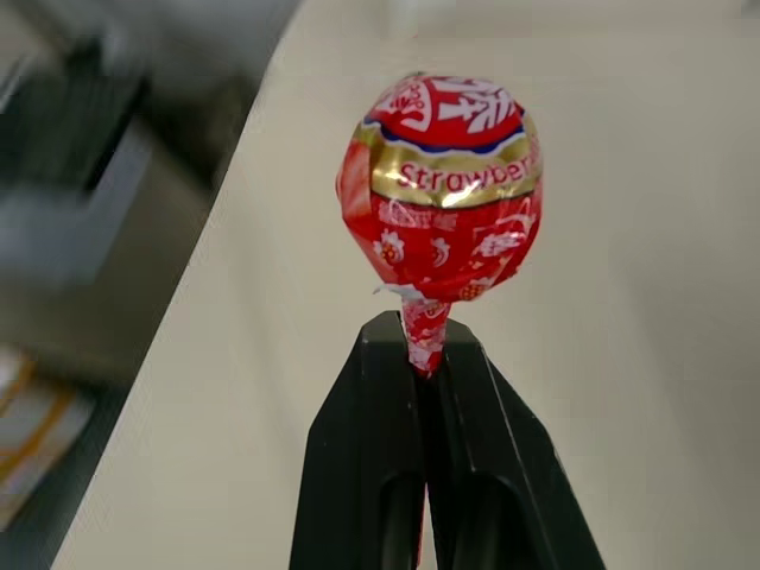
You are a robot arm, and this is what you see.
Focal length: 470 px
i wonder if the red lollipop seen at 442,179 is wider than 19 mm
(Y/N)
Y
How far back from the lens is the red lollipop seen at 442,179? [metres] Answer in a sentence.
The red lollipop seen at 442,179 has a depth from the camera of 0.061 m.
